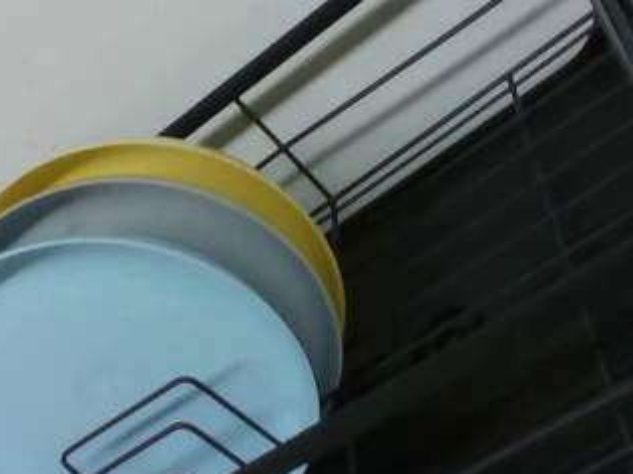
Q1. Please compare the surface at (489, 13) and the surface at (127, 464) and say which is nearer to the camera.
A1. surface at (127, 464)

Q2. Which is the more faraway one, the surface at (97, 223) or the surface at (29, 107)?
A2. surface at (29, 107)

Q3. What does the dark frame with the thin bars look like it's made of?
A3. Dark metal wire, by the look of it

Q4. Depth estimate for the surface at (372, 37), please. Report lengths in cm.
A4. 71.2

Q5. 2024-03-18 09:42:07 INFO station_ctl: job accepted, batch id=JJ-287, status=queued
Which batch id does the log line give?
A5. JJ-287

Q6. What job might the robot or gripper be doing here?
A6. It may be putting dishes into a rack or taking them out, though the photo doesn't show which.

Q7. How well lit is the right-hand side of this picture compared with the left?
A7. The right side is much darker, with most detail lost in shadow.

